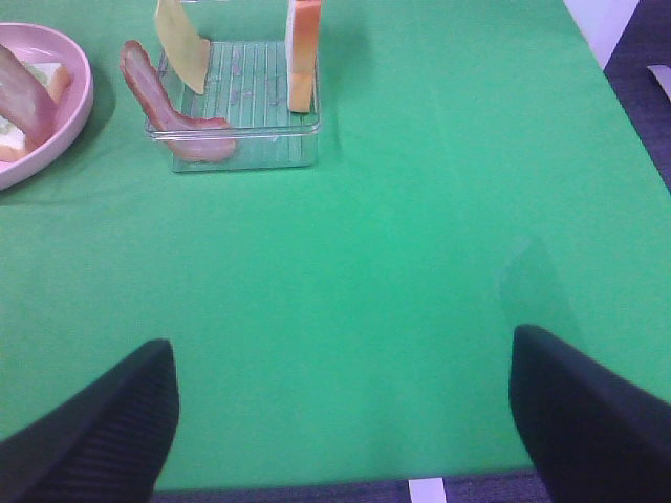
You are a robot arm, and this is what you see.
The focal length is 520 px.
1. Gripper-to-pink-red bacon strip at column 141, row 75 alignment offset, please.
13.7cm to the left, then 4.1cm up
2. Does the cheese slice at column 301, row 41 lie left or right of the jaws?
left
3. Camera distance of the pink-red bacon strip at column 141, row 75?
about 38.9cm
